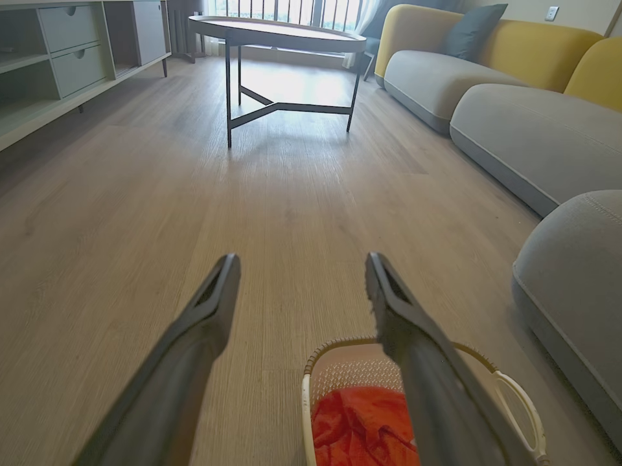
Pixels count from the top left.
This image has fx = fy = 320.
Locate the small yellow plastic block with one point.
Not in the image.
